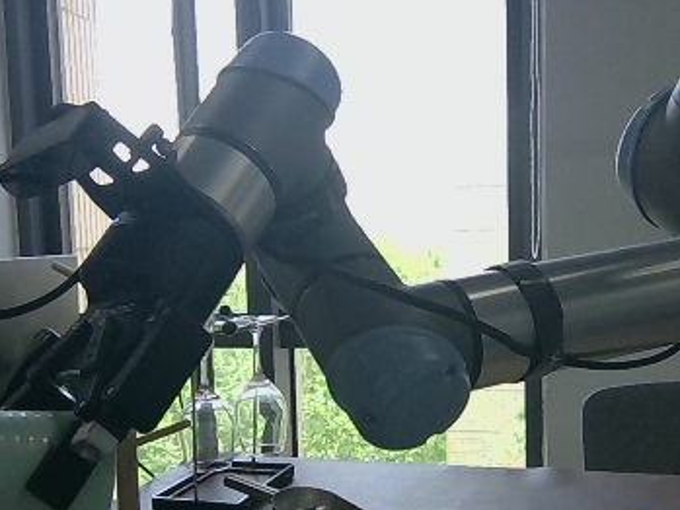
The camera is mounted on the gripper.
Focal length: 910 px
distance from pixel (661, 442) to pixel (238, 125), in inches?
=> Roughly 65.2 in in a straight line.
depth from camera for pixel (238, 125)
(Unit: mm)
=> 543 mm, roughly.
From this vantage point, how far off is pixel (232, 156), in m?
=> The camera is 0.531 m from pixel (232, 156).
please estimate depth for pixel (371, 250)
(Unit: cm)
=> The camera is 57.8 cm from pixel (371, 250).
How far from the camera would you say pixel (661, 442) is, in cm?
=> Somewhere near 193.4 cm.
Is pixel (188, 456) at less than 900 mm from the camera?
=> no
